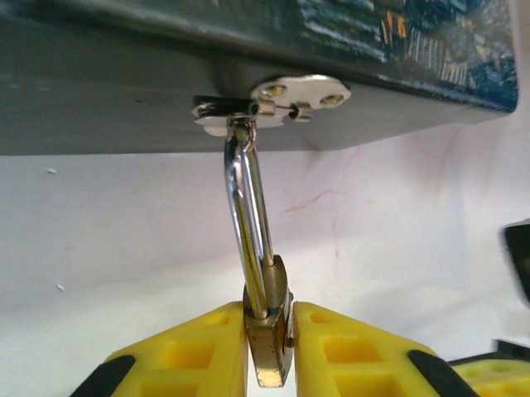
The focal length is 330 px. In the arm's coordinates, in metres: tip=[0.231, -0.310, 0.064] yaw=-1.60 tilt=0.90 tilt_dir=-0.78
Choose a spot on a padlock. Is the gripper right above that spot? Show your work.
Padlock: at (272, 332)
Going straight down, the gripper lands at: (199, 299)
Error right in the image ~ -0.011 m (measured parallel to the ground, though from here the point appears right of the landing spot)
Error up in the image ~ 0.000 m
Image right, in the arm's axes = (cos(yaw), sin(yaw)) = (cos(-1.60), sin(-1.60)) = (-0.029, -1.000)
Image up, in the arm's axes = (-sin(yaw), cos(yaw)) = (1.000, -0.029)
Move = error right * image right + error up * image up = -0.011 * (-0.029, -1.000) + 0.000 * (1.000, -0.029) = (0.000, 0.011) m
New position = tip + move = (0.231, -0.310) + (0.000, 0.011) = (0.231, -0.299) m
Distance to move = sqrt(0.000**2 + 0.011**2) = 0.011 m
Lined up (within 0.02 m)? 0.011 < 0.02, so yes
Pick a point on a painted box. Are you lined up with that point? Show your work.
Painted box: at (166, 74)
Going straight down, the gripper lands at: (199, 299)
Error right in the image ~ -0.047 m
Error up in the image ~ 0.045 m
Image right, in the arm's axes = (cos(yaw), sin(yaw)) = (cos(-1.60), sin(-1.60)) = (-0.029, -1.000)
Image up, in the arm's axes = (-sin(yaw), cos(yaw)) = (1.000, -0.029)
Move = error right * image right + error up * image up = -0.047 * (-0.029, -1.000) + 0.045 * (1.000, -0.029) = (0.046, 0.046) m
New position = tip + move = (0.231, -0.310) + (0.046, 0.046) = (0.277, -0.264) m
Distance to move = sqrt(0.046**2 + 0.046**2) = 0.065 m
Lined up (within 0.02 m)? 0.065 >= 0.02, so no
